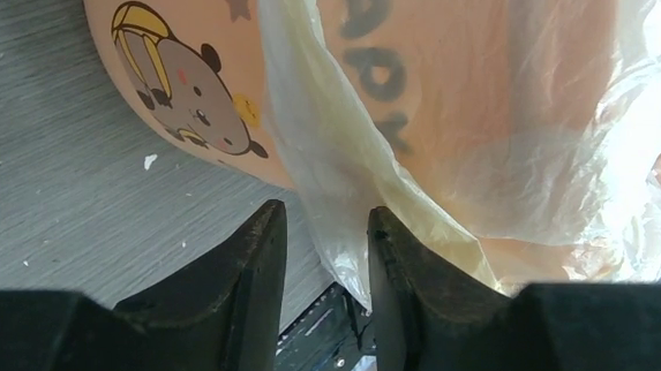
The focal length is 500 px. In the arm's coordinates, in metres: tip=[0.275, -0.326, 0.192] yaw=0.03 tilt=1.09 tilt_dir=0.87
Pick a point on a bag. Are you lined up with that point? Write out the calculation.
Bag: at (352, 217)
Spot straight below the gripper: (324, 210)
Gap right in the picture ~ 0.002 m
Gap up in the picture ~ -0.001 m
Picture right, in the arm's axes = (cos(yaw), sin(yaw)) = (cos(0.03), sin(0.03)) = (1.000, 0.030)
Picture up, in the arm's axes = (-sin(yaw), cos(yaw)) = (-0.030, 1.000)
Move = gap right * picture right + gap up * picture up = 0.002 * (1.000, 0.030) + (-0.001) * (-0.030, 1.000) = (0.002, -0.001) m
Target = tip + move = (0.275, -0.326) + (0.002, -0.001) = (0.277, -0.327) m
Distance to move = sqrt(0.002**2 + (-0.001)**2) = 0.002 m
Lined up (within 0.02 m)? 0.002 < 0.02, so yes
